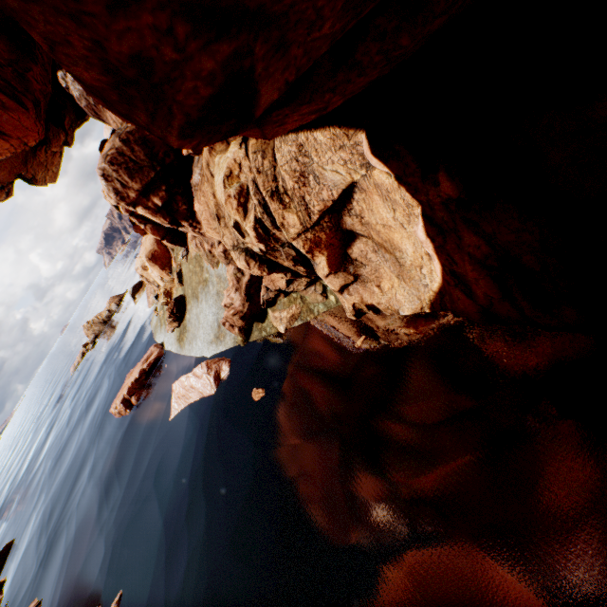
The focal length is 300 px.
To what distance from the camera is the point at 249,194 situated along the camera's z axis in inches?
233

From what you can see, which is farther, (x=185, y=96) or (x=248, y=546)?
(x=248, y=546)

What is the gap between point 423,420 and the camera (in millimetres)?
4875

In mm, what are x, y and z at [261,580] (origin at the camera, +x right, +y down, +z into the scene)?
(-790, 5192, 5680)

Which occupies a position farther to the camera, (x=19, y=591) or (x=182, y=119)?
(x=19, y=591)

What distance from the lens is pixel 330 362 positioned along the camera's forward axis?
7062mm

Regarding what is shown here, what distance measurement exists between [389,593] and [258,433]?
4345 mm

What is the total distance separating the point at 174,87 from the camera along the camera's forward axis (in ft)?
6.46

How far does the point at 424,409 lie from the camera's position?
16.3 feet

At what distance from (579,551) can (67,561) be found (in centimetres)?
1888

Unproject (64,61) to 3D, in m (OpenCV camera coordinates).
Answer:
(-1.49, -1.51, 1.90)

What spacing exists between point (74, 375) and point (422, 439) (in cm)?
5741

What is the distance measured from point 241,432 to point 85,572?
31.9ft

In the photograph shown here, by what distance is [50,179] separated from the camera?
2158 centimetres

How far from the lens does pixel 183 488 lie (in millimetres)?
9086

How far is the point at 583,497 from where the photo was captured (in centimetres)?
325

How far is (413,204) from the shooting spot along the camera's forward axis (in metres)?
4.72

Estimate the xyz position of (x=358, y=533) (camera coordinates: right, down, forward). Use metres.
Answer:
(0.87, 3.62, 4.78)

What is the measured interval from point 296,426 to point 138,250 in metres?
73.8

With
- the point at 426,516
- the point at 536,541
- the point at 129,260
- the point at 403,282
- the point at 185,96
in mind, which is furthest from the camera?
the point at 129,260

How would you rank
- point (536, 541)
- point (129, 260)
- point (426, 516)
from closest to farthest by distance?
point (536, 541)
point (426, 516)
point (129, 260)

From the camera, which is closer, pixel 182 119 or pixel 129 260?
pixel 182 119

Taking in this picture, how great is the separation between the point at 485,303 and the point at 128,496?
46.3 feet
